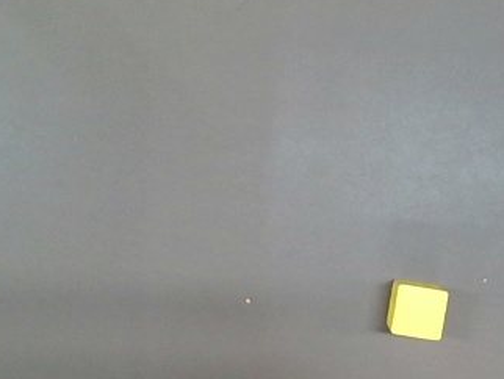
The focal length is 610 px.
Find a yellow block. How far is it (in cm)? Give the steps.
Pixel: (417, 314)
Edges: (390, 306), (444, 315)
Span in pixels = sqrt((444 - 390)^2 + (315 - 306)^2) = 55 px
True span ≈ 5.3 cm
Distance = focal length * true span / span in pixels = 610 * 5.3 / 55 = 58.8 cm
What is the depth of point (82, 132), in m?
0.615
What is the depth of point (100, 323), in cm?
63.9
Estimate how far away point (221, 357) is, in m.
0.643
